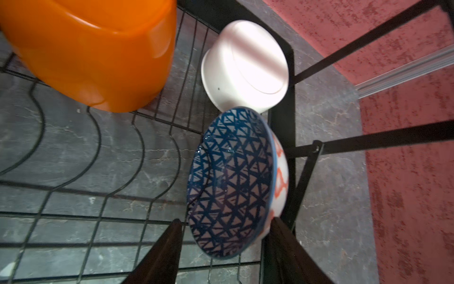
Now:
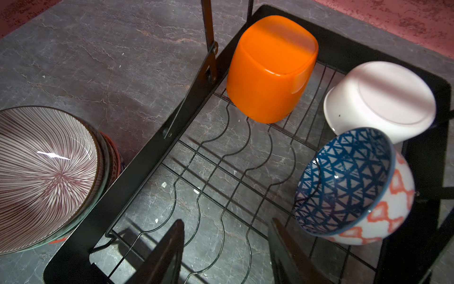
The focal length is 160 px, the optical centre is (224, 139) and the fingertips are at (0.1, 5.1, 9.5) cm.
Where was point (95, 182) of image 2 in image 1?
out of view
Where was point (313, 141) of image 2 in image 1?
[198, 119]
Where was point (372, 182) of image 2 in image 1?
[254, 158]
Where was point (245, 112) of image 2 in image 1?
[79, 96]
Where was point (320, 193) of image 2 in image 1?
[212, 180]
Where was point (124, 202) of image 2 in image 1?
out of view
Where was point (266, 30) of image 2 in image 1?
out of view
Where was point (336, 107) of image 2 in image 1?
[214, 78]
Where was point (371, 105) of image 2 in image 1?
[245, 74]
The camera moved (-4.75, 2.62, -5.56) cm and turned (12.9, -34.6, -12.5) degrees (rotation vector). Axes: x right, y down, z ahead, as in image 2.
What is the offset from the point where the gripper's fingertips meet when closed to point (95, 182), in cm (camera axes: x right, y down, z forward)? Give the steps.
Same point in image 1: out of view, so can't triangulate
Depth ≈ 14.1 cm
Right of the camera ≈ -11.4 cm
Down from the camera ≈ 3.6 cm
From the fingertips = (right, down, depth) - fingertips = (-11.4, 3.6, 14.1) - (0.1, 5.1, 9.5) = (-11.5, -1.5, 4.6) cm
Between the fingers? no
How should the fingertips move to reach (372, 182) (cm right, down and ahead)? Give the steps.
Same point in image 1: (254, 158)
Lens distortion: small
Without the rotation = (254, 158) rotated by (-12.9, 34.6, 12.5) degrees = (379, 236)
Parallax in y = 236 - 182 = 54 px
Pixels from centre = 236 - 139 = 97 px
Depth = (focal length × move down - pixels from centre × move ahead) / parallax = (160 × 2.62 - 97 × (-5.56)) / 54 = (419.2 - (-539.32)) / 54 = 958.52 / 54 = 17.8 cm
Right of the camera ≈ 16.6 cm
Down from the camera ≈ 4.5 cm
From the fingertips = (right, down, depth) - fingertips = (16.6, 4.5, 17.8) - (0.1, 5.1, 9.5) = (16.5, -0.6, 8.3) cm
Between the fingers? no
